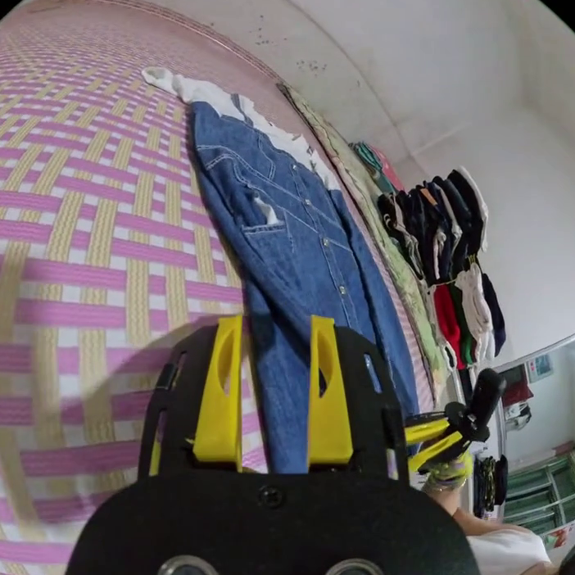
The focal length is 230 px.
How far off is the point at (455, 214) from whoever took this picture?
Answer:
Approximately 0.744 m.
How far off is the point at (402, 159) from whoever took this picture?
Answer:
Approximately 2.019 m.
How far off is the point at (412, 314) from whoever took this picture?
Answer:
Approximately 0.642 m.
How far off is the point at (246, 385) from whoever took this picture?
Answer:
Approximately 0.165 m.
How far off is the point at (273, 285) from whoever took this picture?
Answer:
Approximately 0.210 m.
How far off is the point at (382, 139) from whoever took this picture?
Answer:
Approximately 1.790 m.
